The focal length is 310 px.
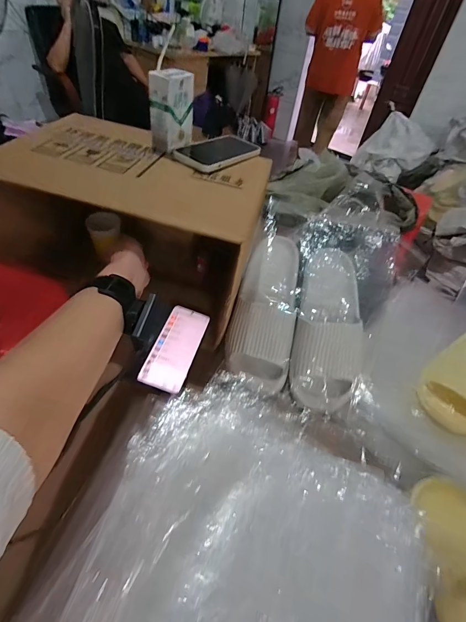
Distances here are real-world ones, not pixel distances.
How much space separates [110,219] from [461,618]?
31.21 inches

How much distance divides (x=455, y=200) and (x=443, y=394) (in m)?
2.35

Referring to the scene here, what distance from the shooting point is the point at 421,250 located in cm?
226.1

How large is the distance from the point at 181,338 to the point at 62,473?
255mm

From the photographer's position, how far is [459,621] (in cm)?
33.0

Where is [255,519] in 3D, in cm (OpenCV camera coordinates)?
(2.6, 24.1, 36.2)

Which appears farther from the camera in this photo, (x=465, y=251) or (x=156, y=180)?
(x=465, y=251)

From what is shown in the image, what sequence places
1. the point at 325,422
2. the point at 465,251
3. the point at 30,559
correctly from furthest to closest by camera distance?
the point at 465,251 → the point at 325,422 → the point at 30,559

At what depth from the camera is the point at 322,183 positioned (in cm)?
99.1

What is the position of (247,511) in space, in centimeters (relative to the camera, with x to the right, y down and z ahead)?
(1.7, 23.3, 36.5)

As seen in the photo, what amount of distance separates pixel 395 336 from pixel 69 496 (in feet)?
3.52

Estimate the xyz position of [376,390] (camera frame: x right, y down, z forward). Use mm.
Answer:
(523, 288, 1139)

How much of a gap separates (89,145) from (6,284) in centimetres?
27.1

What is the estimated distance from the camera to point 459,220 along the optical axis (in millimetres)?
2047

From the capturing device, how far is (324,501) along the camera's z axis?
378 millimetres

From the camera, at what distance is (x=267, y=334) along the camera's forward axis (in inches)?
20.87

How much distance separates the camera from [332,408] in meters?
0.50

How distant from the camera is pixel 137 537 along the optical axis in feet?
1.07

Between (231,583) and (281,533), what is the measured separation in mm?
72

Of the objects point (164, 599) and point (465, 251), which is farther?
point (465, 251)

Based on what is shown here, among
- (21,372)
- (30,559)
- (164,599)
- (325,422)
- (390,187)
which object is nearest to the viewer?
(21,372)

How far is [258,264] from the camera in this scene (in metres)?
0.59

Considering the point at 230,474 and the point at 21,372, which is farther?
the point at 230,474
